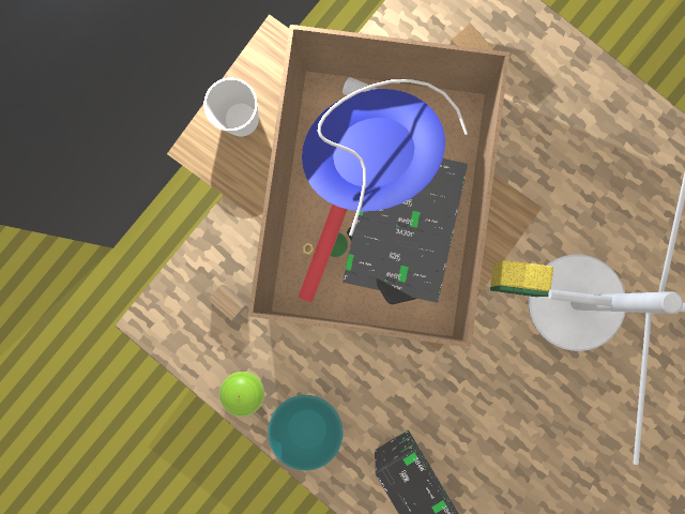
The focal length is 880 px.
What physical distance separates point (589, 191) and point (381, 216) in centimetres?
35.1

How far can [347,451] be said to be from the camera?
1378 millimetres

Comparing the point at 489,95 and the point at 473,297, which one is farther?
the point at 489,95

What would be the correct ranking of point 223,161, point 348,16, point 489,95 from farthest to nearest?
1. point 348,16
2. point 223,161
3. point 489,95

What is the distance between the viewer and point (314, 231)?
4.573ft

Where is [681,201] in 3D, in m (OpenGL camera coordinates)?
(0.363, 0.059, -0.938)

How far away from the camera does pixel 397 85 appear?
1401 mm

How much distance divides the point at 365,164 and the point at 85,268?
1138 millimetres

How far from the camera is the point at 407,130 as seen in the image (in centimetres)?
123.7

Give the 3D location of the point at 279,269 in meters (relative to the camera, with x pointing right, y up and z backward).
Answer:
(-0.100, -0.020, -1.393)

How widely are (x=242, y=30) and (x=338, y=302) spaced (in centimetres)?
73.5

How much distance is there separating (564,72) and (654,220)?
274mm

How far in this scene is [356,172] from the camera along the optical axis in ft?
4.010

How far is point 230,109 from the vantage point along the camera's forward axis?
1408 millimetres

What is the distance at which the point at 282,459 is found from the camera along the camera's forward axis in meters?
1.342

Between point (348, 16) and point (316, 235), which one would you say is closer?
point (316, 235)

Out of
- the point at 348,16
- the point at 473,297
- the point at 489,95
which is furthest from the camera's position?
the point at 348,16

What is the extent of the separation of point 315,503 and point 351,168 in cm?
112.1

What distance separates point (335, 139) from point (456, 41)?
0.257 m

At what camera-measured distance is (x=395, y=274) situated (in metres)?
1.286

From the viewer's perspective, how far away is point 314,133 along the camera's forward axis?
1.256 meters

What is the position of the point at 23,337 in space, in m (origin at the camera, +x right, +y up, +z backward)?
(-0.779, -0.197, -2.135)
